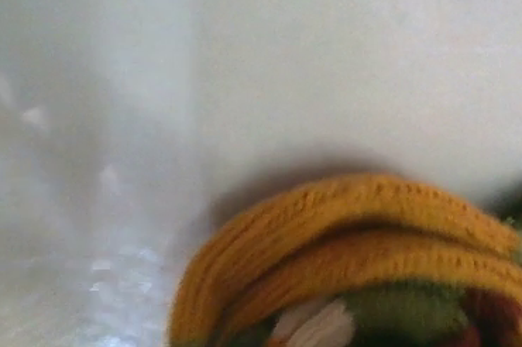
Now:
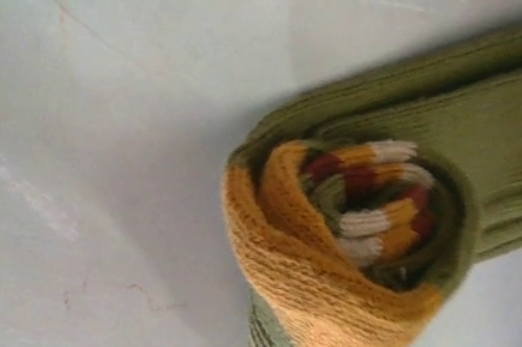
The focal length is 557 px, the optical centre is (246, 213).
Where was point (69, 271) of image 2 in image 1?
out of view
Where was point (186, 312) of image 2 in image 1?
out of view
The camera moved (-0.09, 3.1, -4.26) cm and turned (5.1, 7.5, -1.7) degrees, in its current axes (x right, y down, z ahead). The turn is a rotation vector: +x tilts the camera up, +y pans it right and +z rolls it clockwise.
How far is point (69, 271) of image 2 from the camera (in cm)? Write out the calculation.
Match in image 1: out of view, so can't triangulate
Depth by eye: about 14.1 cm
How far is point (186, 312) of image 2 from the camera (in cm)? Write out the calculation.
Match in image 1: out of view, so can't triangulate
Depth by eye: about 16.7 cm
